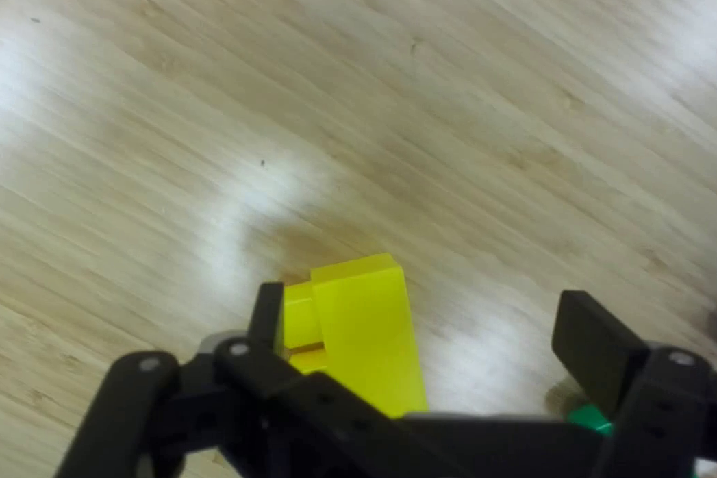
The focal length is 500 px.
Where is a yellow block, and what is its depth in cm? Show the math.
Position in the image: (346, 308)
Edge pixels: (292, 353), (412, 331)
Apparent span = sqrt((412 - 292)^2 + (353 - 331)^2) = 122 px
Physical span: about 5.3 cm
Distance = focal length * physical span / apparent span = 500 * 5.3 / 122 = 21.7 cm
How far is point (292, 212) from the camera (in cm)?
22.7
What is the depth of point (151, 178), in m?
0.22
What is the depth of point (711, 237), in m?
0.24
